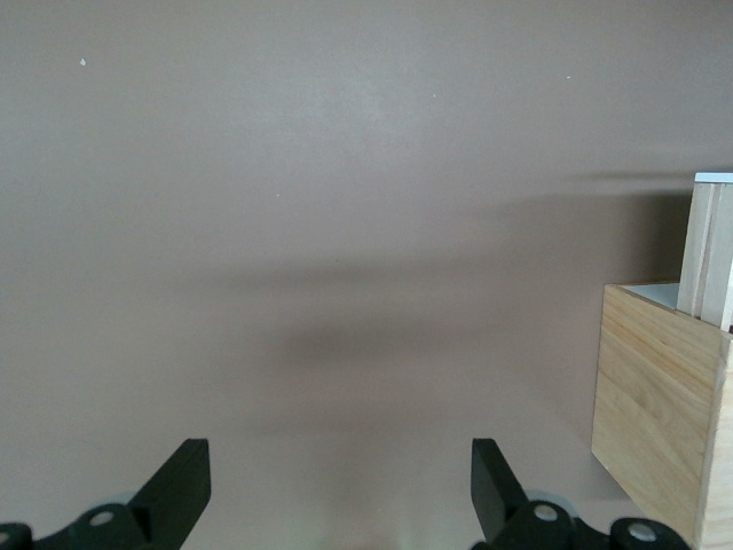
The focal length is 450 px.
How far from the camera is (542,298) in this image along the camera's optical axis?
590mm

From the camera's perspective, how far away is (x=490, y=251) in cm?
57.1

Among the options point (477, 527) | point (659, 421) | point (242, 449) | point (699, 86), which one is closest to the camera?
point (659, 421)

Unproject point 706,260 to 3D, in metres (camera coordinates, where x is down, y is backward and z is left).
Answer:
(-0.019, -0.437, -0.334)

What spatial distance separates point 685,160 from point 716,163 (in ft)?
0.134

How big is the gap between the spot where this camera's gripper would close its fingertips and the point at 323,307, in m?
0.421

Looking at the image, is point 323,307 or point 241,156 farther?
point 323,307

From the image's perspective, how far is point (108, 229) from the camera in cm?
54.6

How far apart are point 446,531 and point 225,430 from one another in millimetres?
372

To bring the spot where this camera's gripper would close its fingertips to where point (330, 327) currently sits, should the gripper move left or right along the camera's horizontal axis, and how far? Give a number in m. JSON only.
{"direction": "left", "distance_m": 0.042}

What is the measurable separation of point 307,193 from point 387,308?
18.0 centimetres

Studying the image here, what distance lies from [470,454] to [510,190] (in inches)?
14.89

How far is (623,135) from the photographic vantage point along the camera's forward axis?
0.540 m

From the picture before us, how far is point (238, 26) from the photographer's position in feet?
1.619

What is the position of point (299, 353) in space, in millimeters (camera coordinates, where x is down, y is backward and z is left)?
(99, -597, 95)

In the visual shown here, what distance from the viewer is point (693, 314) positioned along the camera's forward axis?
1.495 feet

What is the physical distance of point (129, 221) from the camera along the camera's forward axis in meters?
0.544

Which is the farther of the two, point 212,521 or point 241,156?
point 212,521

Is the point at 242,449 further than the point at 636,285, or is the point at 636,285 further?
the point at 242,449

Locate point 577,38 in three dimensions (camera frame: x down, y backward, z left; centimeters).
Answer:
(-28.0, -51.0, -24.1)

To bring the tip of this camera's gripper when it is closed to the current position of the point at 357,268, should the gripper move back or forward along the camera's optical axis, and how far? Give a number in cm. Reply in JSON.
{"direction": "forward", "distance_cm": 40.6}

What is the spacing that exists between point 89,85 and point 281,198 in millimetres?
248

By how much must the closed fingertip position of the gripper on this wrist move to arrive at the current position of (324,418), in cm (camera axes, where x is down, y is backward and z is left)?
(13.3, -45.9, 5.3)

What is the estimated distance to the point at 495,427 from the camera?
2.092 ft

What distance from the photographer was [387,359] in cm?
60.4

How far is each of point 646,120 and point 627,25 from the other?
11.1 cm

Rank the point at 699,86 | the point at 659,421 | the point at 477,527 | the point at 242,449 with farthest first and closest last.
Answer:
the point at 477,527 > the point at 242,449 > the point at 699,86 > the point at 659,421
